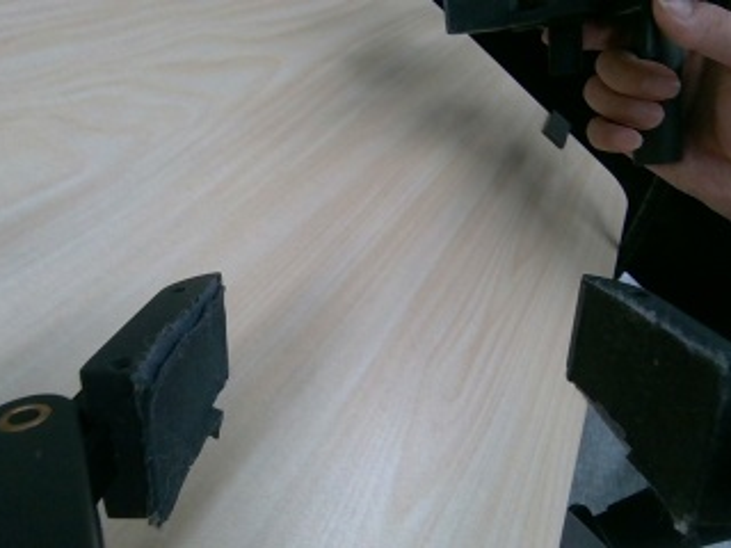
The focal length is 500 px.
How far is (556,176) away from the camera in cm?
36.1

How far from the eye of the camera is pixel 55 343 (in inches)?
5.50

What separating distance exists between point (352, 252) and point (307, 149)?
57mm

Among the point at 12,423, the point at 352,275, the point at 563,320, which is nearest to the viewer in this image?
the point at 12,423

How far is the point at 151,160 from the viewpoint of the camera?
0.187 m

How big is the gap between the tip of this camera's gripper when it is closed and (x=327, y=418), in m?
0.076

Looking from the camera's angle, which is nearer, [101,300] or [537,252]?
[101,300]

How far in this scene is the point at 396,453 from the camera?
18.0cm

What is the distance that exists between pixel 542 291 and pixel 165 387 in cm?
24.4

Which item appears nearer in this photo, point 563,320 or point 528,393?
point 528,393

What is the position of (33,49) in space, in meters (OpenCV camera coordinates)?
(-0.126, -0.085, 0.184)

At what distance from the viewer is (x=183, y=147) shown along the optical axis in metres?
0.199

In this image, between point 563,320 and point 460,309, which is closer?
point 460,309

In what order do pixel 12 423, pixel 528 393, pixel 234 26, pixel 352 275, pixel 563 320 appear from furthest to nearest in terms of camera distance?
pixel 563 320 > pixel 234 26 > pixel 528 393 > pixel 352 275 > pixel 12 423

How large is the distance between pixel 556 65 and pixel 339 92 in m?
0.124

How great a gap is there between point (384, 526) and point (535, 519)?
72mm

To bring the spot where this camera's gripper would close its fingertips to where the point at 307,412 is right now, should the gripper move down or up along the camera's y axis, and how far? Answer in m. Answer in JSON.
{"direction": "down", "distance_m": 0.040}

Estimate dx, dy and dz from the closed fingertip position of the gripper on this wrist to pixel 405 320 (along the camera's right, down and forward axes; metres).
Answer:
(0.010, 0.013, 0.101)

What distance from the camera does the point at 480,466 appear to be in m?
0.197

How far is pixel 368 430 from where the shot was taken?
0.588 feet

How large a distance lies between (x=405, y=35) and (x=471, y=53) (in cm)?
7.0

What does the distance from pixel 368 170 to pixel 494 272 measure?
8.5 centimetres

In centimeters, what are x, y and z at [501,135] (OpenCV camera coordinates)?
(9.5, -9.7, 34.7)

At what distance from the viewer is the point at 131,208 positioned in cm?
17.3

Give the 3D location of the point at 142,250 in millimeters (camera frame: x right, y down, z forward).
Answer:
(-76, -8, 168)

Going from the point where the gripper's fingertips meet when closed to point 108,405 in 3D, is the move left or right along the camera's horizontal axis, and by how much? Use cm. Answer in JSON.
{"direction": "left", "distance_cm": 4.2}

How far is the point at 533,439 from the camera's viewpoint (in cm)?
22.0
